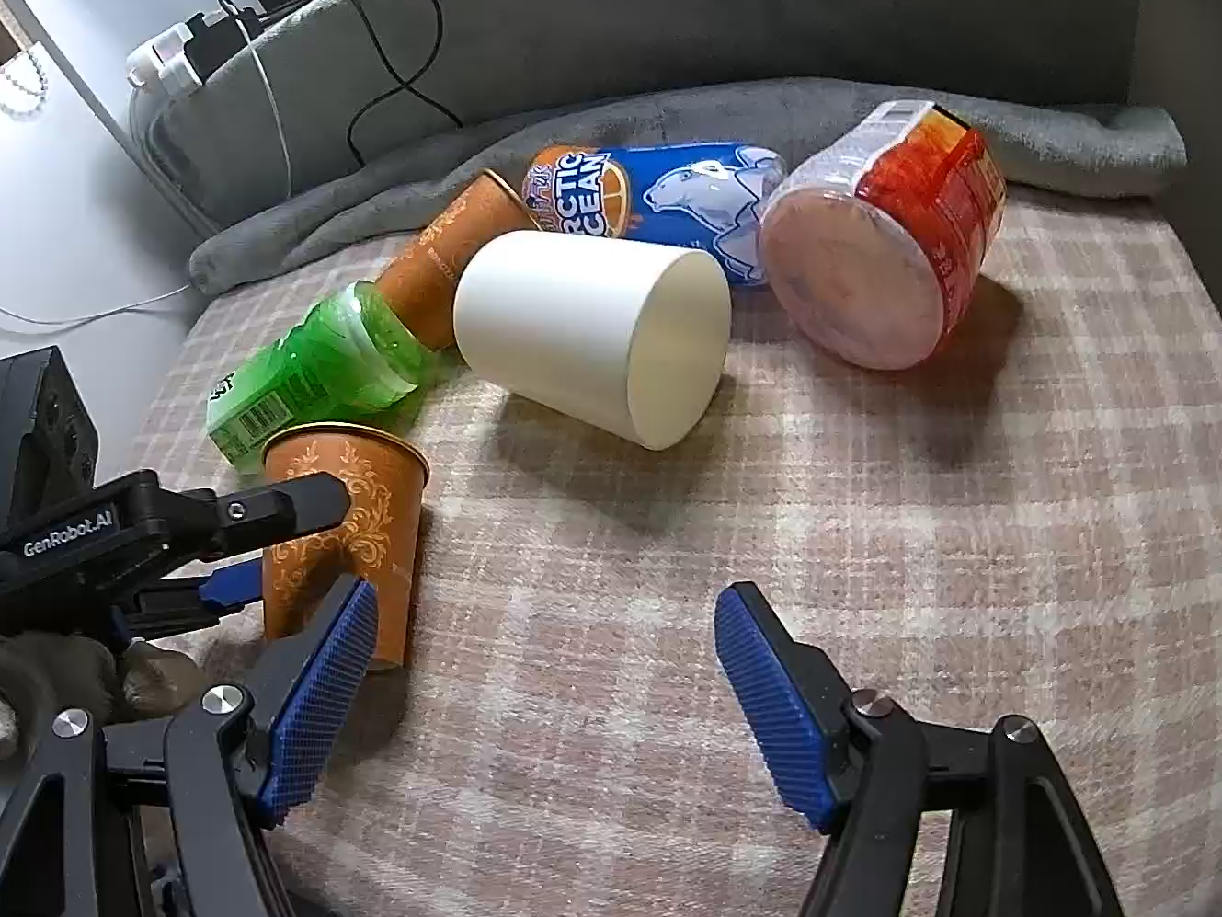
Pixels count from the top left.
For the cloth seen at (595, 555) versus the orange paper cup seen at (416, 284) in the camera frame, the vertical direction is down.
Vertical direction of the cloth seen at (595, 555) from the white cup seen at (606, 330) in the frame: down
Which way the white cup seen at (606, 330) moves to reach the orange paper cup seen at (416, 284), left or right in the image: left.
